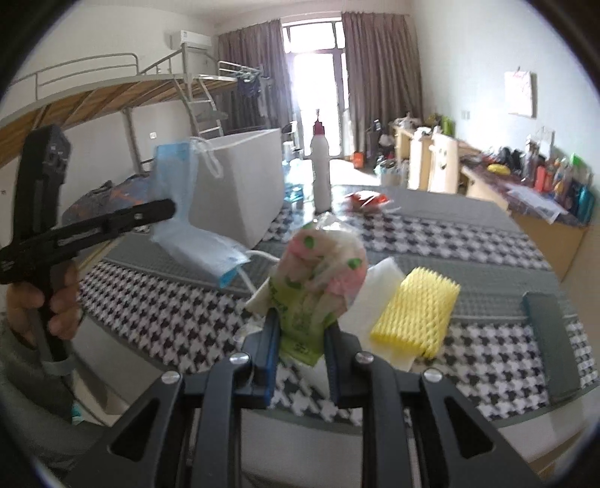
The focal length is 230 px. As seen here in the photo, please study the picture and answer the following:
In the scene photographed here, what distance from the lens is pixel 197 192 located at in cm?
30.8

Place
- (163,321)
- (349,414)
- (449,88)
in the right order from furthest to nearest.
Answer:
(449,88) → (163,321) → (349,414)

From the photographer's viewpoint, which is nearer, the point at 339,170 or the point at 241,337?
the point at 241,337

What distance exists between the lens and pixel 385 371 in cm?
6.3

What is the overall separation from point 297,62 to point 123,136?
2941 mm

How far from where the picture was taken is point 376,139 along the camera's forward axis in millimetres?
2855

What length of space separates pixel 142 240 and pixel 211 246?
390 millimetres

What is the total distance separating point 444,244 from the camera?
1.062 feet

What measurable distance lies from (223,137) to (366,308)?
41.6cm

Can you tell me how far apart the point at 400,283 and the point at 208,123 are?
91.44 inches

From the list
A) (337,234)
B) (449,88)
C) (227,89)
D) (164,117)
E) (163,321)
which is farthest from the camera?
(227,89)

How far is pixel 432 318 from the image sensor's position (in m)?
0.19

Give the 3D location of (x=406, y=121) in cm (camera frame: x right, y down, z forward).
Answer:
(127.9, -162.3, 221.5)

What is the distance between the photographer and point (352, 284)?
0.09 m

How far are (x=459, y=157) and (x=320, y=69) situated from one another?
132.86 inches

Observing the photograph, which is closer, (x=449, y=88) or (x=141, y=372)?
(x=141, y=372)

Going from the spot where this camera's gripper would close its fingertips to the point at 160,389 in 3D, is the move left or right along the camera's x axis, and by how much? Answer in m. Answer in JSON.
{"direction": "left", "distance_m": 0.044}

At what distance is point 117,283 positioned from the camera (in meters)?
0.32

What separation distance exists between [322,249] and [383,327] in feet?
0.47

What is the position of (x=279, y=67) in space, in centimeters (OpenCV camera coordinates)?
(-33.8, -305.3, 279.7)

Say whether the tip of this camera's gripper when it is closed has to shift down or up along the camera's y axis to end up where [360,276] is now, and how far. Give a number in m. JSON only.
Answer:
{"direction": "up", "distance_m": 0.027}

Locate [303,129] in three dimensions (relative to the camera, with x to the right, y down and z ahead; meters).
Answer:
(0.042, -2.168, 3.546)

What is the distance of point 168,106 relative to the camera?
2.27 m

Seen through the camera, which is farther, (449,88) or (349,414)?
(449,88)

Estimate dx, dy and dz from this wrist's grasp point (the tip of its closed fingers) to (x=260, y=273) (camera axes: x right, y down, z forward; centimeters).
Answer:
(-5.5, -1.2, 18.0)

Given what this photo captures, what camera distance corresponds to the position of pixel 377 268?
25.5 centimetres

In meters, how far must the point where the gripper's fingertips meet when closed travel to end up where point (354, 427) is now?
0.11
